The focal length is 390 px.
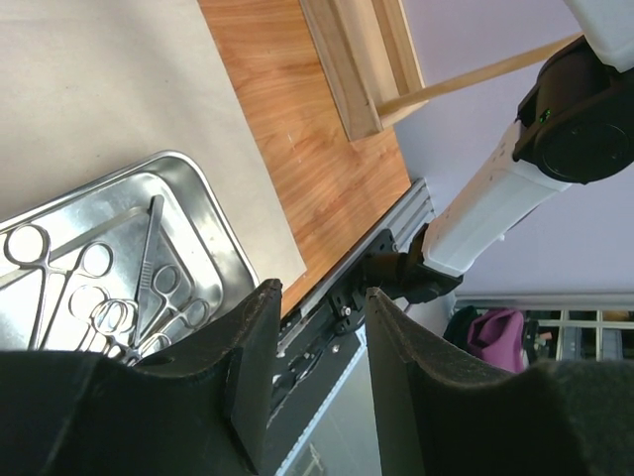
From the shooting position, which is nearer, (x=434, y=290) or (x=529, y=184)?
(x=529, y=184)

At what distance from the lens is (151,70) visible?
1.115 feet

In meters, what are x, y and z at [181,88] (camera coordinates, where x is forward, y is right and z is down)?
(0.362, -0.133, -0.144)

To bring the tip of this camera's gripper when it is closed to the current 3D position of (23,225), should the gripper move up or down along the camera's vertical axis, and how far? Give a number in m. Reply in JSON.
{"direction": "up", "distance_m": 0.029}

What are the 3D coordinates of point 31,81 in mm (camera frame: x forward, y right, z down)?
(267, -204, -111)

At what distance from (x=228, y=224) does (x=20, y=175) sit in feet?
0.490

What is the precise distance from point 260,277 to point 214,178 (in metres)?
0.113

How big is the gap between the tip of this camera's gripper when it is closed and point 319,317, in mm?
357

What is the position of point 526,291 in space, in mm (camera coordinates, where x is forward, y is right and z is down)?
(806, 427, 104)

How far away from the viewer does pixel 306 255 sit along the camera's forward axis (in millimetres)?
488

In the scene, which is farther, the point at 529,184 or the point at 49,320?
the point at 529,184

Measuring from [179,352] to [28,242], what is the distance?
0.811 ft

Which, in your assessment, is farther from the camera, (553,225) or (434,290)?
(553,225)

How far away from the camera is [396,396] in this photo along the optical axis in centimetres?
7.8

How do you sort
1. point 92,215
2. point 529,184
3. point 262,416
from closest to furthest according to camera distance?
1. point 262,416
2. point 92,215
3. point 529,184

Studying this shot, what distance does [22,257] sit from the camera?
25.3 cm

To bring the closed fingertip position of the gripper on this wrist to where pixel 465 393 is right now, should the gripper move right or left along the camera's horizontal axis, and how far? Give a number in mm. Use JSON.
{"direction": "right", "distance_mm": 17}

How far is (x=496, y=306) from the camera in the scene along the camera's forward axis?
0.838 meters

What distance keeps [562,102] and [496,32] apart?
45.1 cm

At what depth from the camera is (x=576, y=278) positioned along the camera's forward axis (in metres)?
0.739

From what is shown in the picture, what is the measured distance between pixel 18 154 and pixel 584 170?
1.299 feet

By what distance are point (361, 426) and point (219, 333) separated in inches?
20.35

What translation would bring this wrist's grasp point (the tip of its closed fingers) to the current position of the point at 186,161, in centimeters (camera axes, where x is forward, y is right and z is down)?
(16.4, -11.0, -8.4)

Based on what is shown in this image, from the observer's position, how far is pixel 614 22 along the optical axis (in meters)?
0.219

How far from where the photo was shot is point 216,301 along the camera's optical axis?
0.371 metres

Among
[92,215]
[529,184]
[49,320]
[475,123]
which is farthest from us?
[475,123]

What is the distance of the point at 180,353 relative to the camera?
3.00 inches
